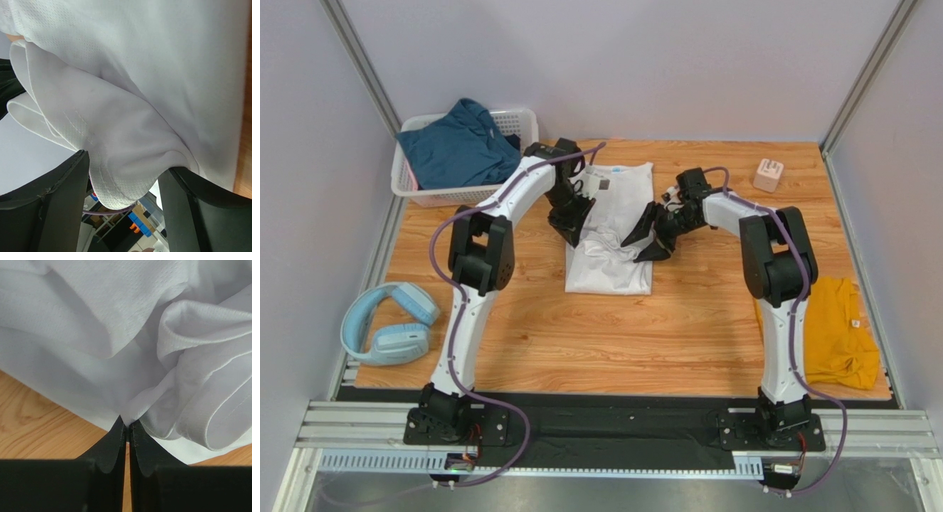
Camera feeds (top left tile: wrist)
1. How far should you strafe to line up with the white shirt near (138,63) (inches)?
0.3 inches right
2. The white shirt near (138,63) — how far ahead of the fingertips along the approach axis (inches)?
approx. 0.4 inches
